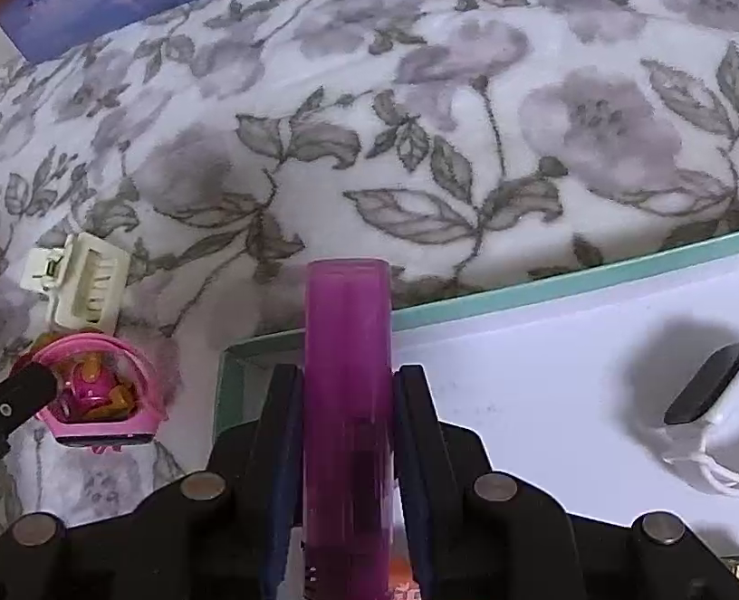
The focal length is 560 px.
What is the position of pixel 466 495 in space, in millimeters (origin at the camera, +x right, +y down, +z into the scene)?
(14, 29, 77)

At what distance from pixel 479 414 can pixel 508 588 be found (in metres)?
0.145

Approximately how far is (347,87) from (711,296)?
0.205 m

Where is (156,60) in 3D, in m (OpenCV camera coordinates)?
(-0.150, -0.166, 0.344)

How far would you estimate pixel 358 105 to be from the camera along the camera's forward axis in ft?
0.860

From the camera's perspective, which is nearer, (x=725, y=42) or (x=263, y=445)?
(x=263, y=445)

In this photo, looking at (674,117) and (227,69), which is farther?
(227,69)

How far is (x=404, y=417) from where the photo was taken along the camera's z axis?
0.099m

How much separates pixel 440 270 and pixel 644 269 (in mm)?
83

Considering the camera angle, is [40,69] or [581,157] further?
[40,69]

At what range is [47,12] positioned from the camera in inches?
14.21

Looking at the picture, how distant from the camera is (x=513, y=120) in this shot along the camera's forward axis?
241 mm

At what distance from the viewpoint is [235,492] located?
0.078 meters

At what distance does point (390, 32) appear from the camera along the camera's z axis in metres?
0.278

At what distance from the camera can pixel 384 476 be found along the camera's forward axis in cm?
11.0

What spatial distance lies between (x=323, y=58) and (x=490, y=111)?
105mm

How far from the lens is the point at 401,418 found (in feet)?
0.332
